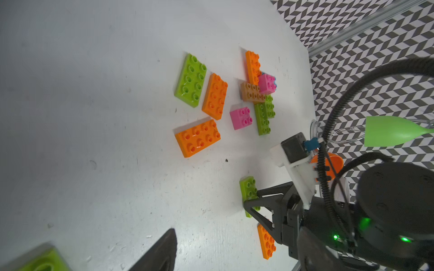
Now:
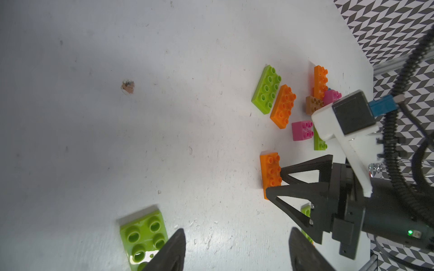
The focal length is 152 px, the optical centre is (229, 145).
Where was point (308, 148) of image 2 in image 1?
[251, 134]
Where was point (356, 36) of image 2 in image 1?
[287, 21]
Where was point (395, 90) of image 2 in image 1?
moved
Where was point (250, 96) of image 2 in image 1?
[172, 89]
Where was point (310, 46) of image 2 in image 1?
[239, 32]
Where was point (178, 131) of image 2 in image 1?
[68, 144]
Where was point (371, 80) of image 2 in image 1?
[308, 62]
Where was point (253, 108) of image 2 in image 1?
[178, 103]
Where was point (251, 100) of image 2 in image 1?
[173, 94]
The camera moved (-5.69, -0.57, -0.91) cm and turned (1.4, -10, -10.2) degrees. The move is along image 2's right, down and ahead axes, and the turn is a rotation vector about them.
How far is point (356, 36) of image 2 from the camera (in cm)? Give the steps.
Match in image 1: (287, 21)
Lens distortion: small, but non-square pixels can throw off triangulation
Depth by eye ≈ 51.9 cm
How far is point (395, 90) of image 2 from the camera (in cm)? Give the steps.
Match in image 1: it moved, so can't triangulate
Depth by eye ≈ 13.6 cm
